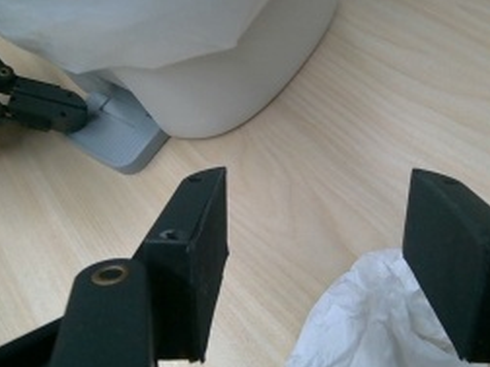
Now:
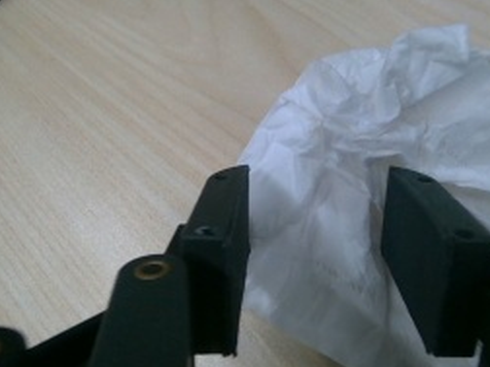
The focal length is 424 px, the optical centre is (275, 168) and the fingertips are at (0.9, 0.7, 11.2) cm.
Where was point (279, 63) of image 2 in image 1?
[336, 243]
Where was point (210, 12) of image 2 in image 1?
[290, 196]
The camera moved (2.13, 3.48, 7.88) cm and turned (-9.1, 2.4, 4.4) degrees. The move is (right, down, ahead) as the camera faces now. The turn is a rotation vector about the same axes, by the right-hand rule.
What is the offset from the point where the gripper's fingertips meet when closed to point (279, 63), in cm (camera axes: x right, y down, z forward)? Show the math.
Same point in image 1: (336, 243)
Lens distortion: small
Without the rotation = (336, 243) rotated by (9.1, -2.4, -4.4) degrees = (320, 171)
Disparity in y = 171 - 63 = 108 px
Pixels from centre = 171 - 168 = 3 px
Depth = (focal length * move down - pixels from centre * move ahead) / disparity = (424 * 3.48 - 3 * 7.88) / 108 = (1475.52 - 23.64) / 108 = 1451.88 / 108 = 13.4 cm
Right of the camera = (x - centre x) * depth / focal length = (279 - 275) * 13.4 / 424 = 0.1 cm
Down from the camera = (y - centre y) * depth / focal length = (63 - 168) * 13.4 / 424 = -3.3 cm
Offset = (right, down, depth) - fingertips = (0.1, -3.3, 13.4) - (0.9, 0.7, 11.2) = (-0.8, -4.0, 2.2) cm
If I closed now, would that point be between the fingertips? no
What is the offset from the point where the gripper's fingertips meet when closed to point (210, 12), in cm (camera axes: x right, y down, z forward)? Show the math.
Same point in image 1: (290, 196)
Lens distortion: small
Without the rotation = (290, 196) rotated by (9.1, -2.4, -4.4) degrees = (272, 128)
Disparity in y = 128 - 12 = 116 px
Pixels from centre = 128 - 168 = -40 px
Depth = (focal length * move down - pixels from centre * move ahead) / disparity = (424 * 3.48 - (-40) * 7.88) / 116 = (1475.52 - (-315.2)) / 116 = 1790.72 / 116 = 15.4 cm
Right of the camera = (x - centre x) * depth / focal length = (210 - 275) * 15.4 / 424 = -2.4 cm
Down from the camera = (y - centre y) * depth / focal length = (12 - 168) * 15.4 / 424 = -5.7 cm
Offset = (right, down, depth) - fingertips = (-2.4, -5.7, 15.4) - (0.9, 0.7, 11.2) = (-3.3, -6.4, 4.2) cm
If I closed now, would that point be between the fingertips? no
